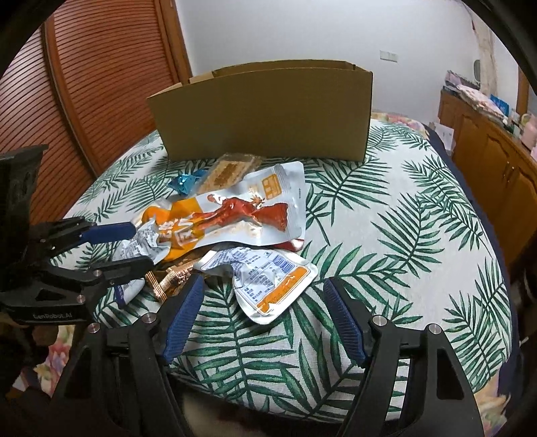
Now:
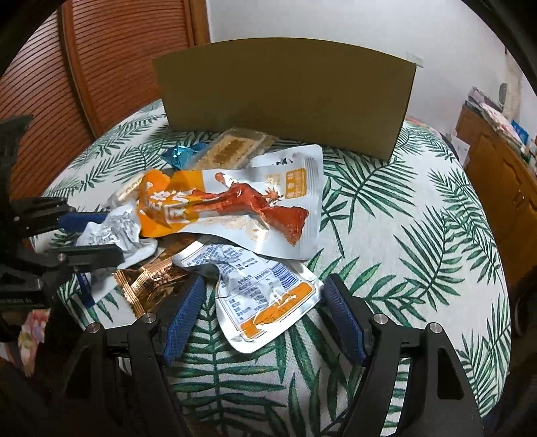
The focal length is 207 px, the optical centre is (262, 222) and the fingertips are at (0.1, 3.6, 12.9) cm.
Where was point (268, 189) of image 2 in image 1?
[252, 196]
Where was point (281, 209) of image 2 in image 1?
[267, 208]
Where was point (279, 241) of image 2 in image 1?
[272, 232]
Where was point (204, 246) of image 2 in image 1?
[217, 253]
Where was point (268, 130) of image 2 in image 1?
[256, 152]
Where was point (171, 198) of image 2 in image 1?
[177, 224]
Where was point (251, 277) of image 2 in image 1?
[258, 267]
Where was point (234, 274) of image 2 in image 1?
[244, 268]
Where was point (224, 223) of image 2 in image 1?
[227, 231]
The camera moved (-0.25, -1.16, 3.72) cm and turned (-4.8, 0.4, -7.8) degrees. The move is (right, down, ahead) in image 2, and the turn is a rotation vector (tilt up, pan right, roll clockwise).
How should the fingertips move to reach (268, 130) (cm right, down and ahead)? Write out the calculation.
Match in image 1: (256, 152)
Lens distortion: small
Corrected for the turn = (256, 152) rotated by (4.8, -0.4, 7.8) degrees = (265, 132)
Shift in x = 265 − 268 = -3 px, too small to triangulate
Depth by eye ≈ 22.9 cm
Right of the camera ≈ 0.7 cm
Down from the camera ≈ -11.0 cm
From the fingertips = (right, down, depth) − fingertips = (0.7, -11.0, 22.9) − (0.1, 3.6, 12.9) = (0.6, -14.6, 10.0) cm
Would closing now pinch that exact spot? no
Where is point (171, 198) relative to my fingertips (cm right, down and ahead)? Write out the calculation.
Match in image 1: (177, 224)
Lens distortion: too large to triangulate
Depth by eye ≈ 13.5 cm
Right of the camera ≈ -6.4 cm
Down from the camera ≈ -1.7 cm
From the fingertips = (right, down, depth) − fingertips = (-6.4, -1.7, 13.5) − (0.1, 3.6, 12.9) = (-6.5, -5.3, 0.6) cm
Would closing now pinch that exact spot? no
